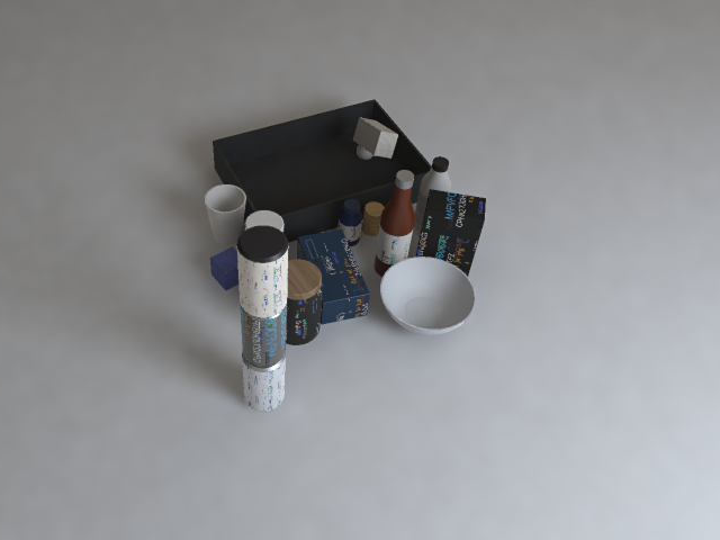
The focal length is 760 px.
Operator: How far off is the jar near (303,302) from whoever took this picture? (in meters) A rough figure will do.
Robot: approximately 1.2m
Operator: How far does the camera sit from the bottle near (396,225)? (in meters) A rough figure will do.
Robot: approximately 1.3m
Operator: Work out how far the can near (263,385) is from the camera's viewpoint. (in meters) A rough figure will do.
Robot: approximately 1.2m
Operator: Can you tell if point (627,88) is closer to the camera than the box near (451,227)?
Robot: no
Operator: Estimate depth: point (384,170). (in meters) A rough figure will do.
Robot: approximately 1.6m
